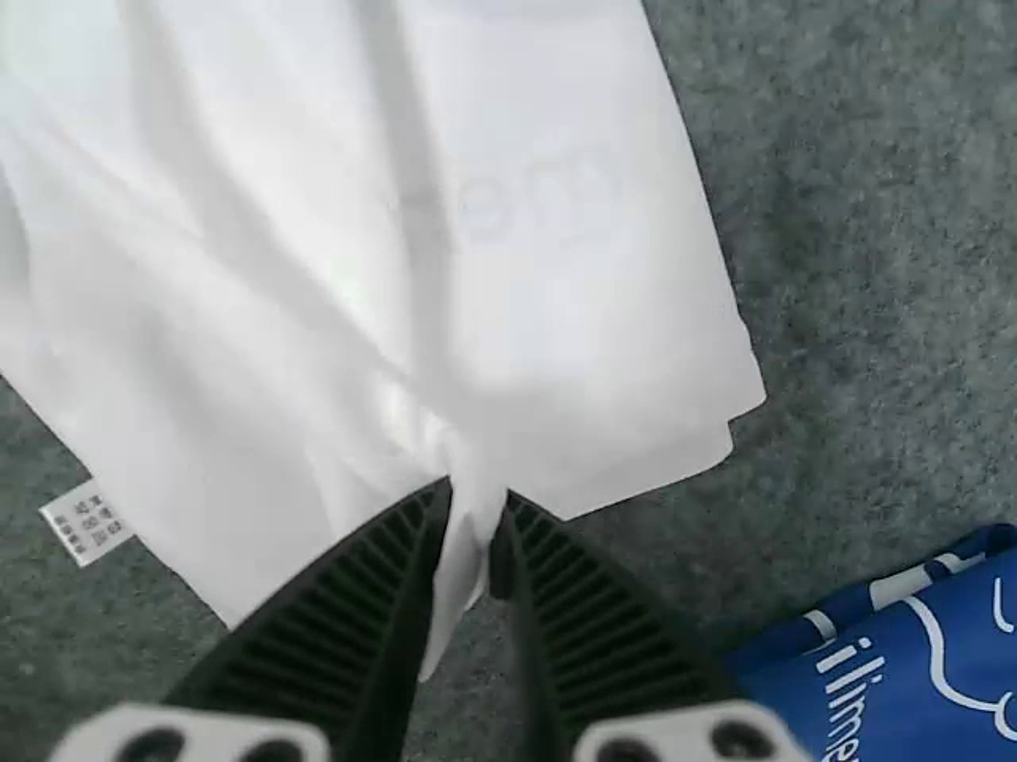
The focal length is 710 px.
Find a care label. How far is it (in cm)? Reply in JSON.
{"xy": [80, 526], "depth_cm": 15.6}
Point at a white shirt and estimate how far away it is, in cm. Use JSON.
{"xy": [399, 240], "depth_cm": 14.9}
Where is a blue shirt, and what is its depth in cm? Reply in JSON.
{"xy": [906, 669], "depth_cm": 20.2}
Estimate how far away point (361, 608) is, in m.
0.096
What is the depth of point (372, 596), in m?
0.099
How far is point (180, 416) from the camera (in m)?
0.147
